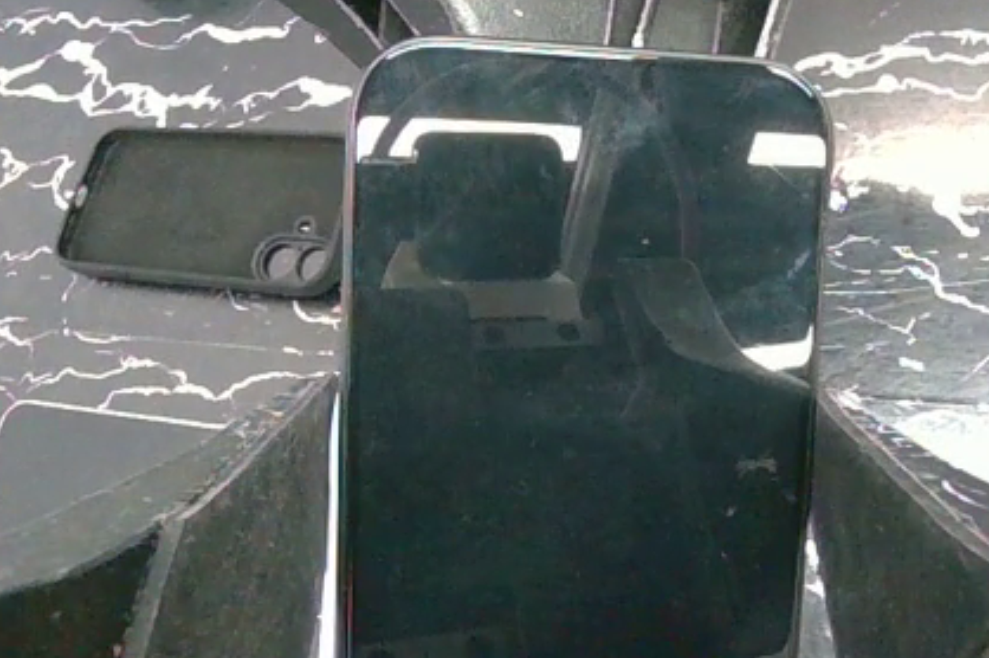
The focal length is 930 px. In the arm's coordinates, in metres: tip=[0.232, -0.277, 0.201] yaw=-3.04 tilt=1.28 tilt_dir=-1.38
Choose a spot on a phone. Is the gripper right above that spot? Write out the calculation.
Phone: pixel (580, 249)
Spot straight below the gripper: (580, 414)
Error right in the image ≈ 0.006 m
Error up in the image ≈ 0.018 m
Image right, in the arm's axes = (cos(yaw), sin(yaw)) = (cos(-3.04), sin(-3.04)) = (-0.995, -0.101)
Image up, in the arm's axes = (-sin(yaw), cos(yaw)) = (0.101, -0.995)
Move = error right × image right + error up × image up = 0.006 × (-0.995, -0.101) + 0.018 × (0.101, -0.995) = (-0.004, -0.019) m
Target = tip + move = (0.232, -0.277) + (-0.004, -0.019) = (0.228, -0.296) m
Distance to move = √((-0.004)² + (-0.019)²) = 0.019 m
Lined up (within 0.02 m)? 0.019 < 0.02, so yes
